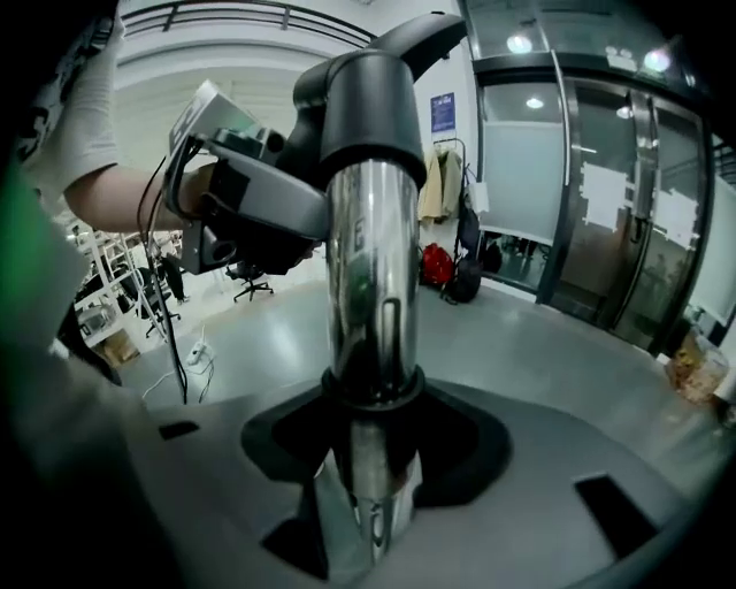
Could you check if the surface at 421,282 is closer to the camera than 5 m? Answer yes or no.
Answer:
Yes
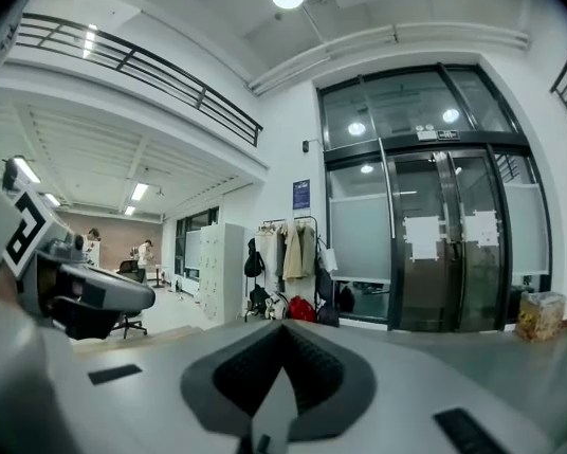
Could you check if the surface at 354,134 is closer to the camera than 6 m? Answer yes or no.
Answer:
Yes
